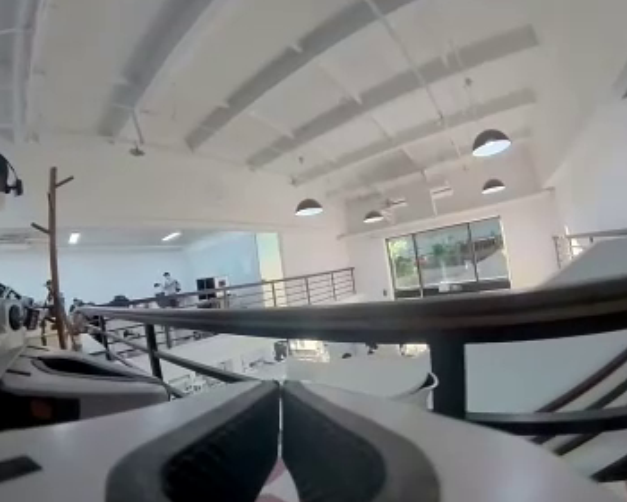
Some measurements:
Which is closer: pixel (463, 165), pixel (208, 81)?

Pixel (208, 81)

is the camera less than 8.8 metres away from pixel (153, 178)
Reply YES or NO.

YES

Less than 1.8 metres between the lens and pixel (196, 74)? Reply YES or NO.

NO

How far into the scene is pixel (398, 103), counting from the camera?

4.05 metres

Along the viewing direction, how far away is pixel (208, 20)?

1.92 metres

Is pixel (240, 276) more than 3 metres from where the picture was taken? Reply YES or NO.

YES

